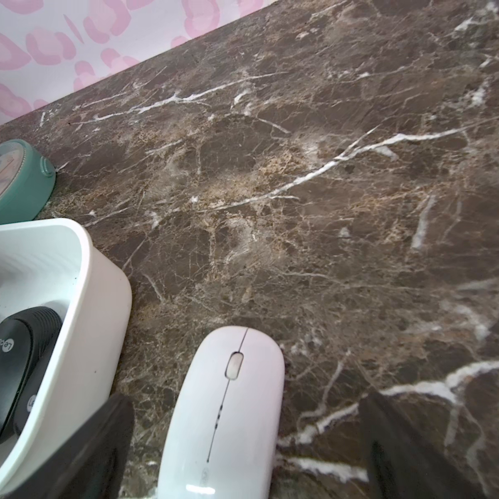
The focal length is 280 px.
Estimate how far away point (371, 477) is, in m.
0.09
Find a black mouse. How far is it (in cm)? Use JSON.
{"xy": [26, 331], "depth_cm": 21.6}
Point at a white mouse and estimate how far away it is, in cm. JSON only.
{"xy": [217, 458], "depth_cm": 13.9}
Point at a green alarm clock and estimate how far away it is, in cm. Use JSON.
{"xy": [1, 191], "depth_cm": 31.5}
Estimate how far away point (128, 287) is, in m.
0.23
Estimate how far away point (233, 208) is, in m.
0.25
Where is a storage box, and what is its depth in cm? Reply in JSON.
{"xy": [40, 262], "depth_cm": 25.9}
